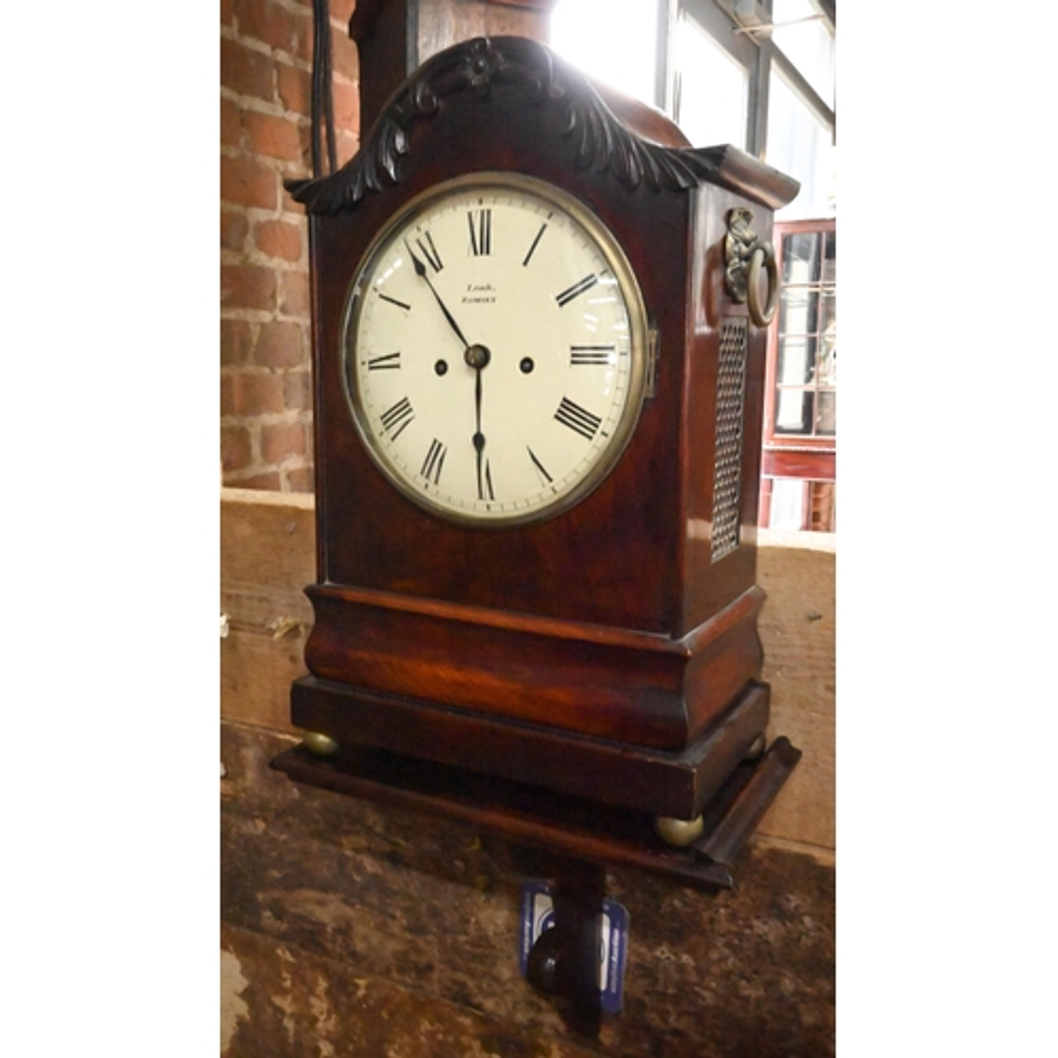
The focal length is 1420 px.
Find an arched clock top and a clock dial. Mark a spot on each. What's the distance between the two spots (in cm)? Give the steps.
Arched clock top: at (572, 121), depth ≈ 83.0 cm
Clock dial: at (496, 352), depth ≈ 86.6 cm
Offset across the image ≈ 13.8 cm
Depth offset = 86.6 − 83.0 = 3.6 cm
Straight-line distance = √(offset across the image² + depth offset²) = √(13.8² + 3.6²) = 14.3 cm
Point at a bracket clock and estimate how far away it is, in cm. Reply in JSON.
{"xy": [540, 439], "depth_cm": 86.1}
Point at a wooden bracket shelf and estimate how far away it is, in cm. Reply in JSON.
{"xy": [559, 809], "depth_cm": 90.5}
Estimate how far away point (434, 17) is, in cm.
96.3
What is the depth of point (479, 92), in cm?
86.0
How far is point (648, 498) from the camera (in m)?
0.839
